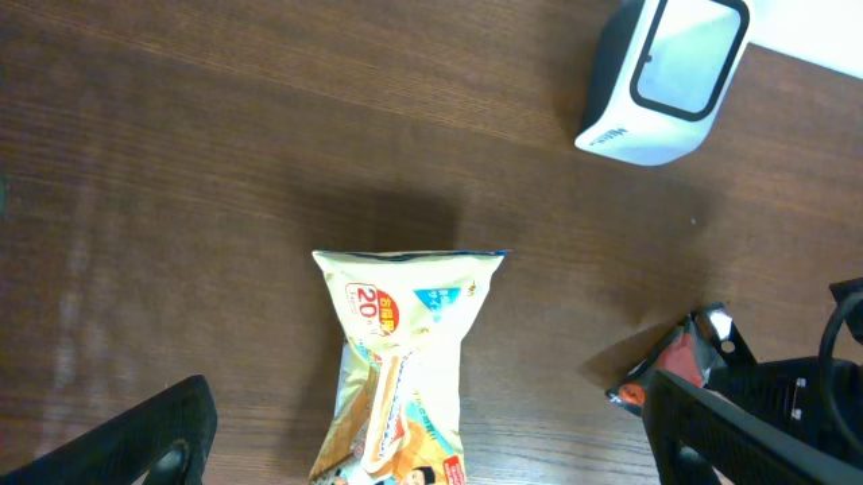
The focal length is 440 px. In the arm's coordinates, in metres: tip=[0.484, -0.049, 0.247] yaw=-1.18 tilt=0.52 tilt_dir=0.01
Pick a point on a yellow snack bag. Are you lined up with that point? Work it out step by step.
Yellow snack bag: at (409, 295)
Going straight down, the gripper lands at: (370, 303)
Error right in the image ~ 0.025 m
Error up in the image ~ 0.005 m
Image right, in the arm's axes = (cos(yaw), sin(yaw)) = (cos(-1.18), sin(-1.18)) = (0.381, -0.925)
Image up, in the arm's axes = (-sin(yaw), cos(yaw)) = (0.925, 0.381)
Move = error right * image right + error up * image up = 0.025 * (0.381, -0.925) + 0.005 * (0.925, 0.381) = (0.014, -0.021) m
Target = tip + move = (0.484, -0.049) + (0.014, -0.021) = (0.498, -0.070) m
Distance to move = sqrt(0.014**2 + (-0.021)**2) = 0.025 m
Lined up (within 0.02 m)? 0.025 >= 0.02, so no
